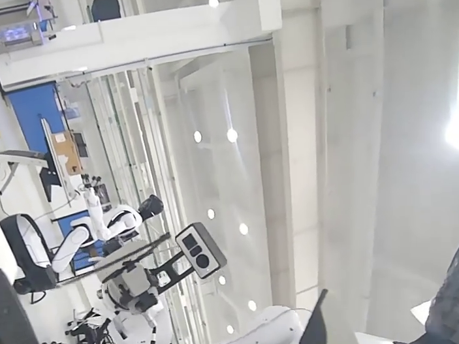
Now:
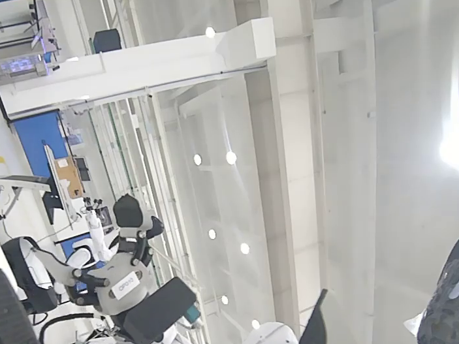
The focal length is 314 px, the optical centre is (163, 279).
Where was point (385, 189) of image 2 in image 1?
[388, 171]
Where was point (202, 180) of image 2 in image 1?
[202, 158]
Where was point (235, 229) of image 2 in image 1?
[234, 209]
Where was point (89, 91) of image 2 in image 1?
[87, 62]
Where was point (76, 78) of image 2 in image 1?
[73, 48]
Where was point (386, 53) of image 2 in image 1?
[395, 30]
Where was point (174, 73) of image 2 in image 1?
[175, 44]
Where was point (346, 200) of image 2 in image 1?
[348, 182]
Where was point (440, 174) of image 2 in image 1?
[444, 157]
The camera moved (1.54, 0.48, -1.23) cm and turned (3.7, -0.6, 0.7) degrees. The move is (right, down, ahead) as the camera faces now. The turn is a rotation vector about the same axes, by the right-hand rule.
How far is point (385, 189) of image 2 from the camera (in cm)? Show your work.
In image 1: (388, 171)
Lens distortion: too large to triangulate
Depth by eye: about 306.5 cm
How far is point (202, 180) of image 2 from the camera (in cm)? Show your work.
In image 1: (202, 158)
Lens distortion: small
With the camera's turn undone = (202, 158) rotated by (-3.7, 0.6, -0.7) degrees = (203, 180)
Shift in x = 203 - 202 = 1 px, too small to triangulate
Depth by eye: about 543.5 cm
